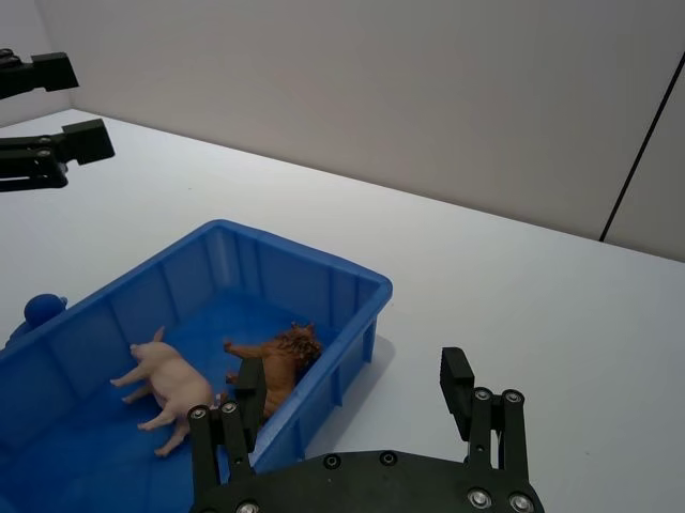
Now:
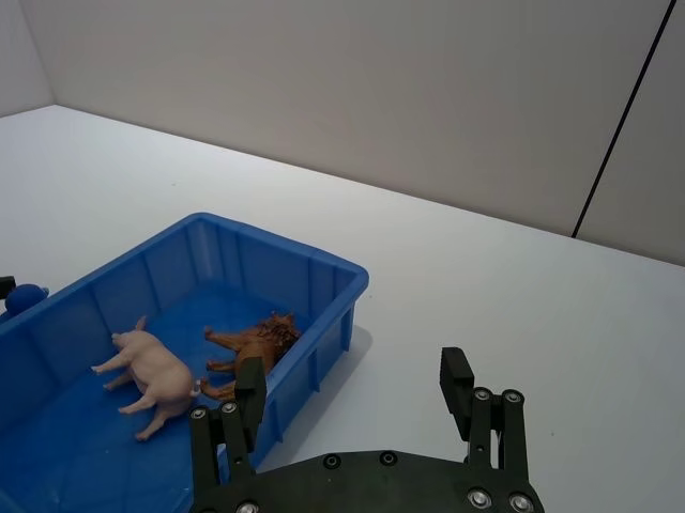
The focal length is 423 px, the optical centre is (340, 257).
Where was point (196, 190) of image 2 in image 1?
[212, 195]
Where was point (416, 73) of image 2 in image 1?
[437, 73]
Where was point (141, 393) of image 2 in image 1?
[161, 408]
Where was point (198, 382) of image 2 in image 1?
[218, 396]
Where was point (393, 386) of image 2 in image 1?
[418, 400]
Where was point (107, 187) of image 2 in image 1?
[124, 192]
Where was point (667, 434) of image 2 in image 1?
out of view
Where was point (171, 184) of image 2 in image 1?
[188, 188]
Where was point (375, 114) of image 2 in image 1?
[394, 116]
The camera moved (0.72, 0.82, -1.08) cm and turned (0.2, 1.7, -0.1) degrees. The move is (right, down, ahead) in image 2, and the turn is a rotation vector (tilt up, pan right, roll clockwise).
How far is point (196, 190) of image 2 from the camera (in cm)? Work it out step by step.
Same point in image 1: (212, 195)
Lens distortion: small
With the camera's turn undone = (212, 195) rotated by (-0.2, -1.7, 0.1) degrees = (198, 196)
Disparity in y = 196 − 190 = 6 px, too small to triangulate
Depth ≈ 57.2 cm
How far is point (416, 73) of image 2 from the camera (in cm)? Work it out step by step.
Same point in image 1: (437, 73)
Lens distortion: small
With the camera's turn undone = (437, 73) rotated by (-0.2, -1.7, 0.1) degrees = (424, 76)
Disparity in x = 424 − 416 = 8 px, too small to triangulate
Depth ≈ 50.2 cm
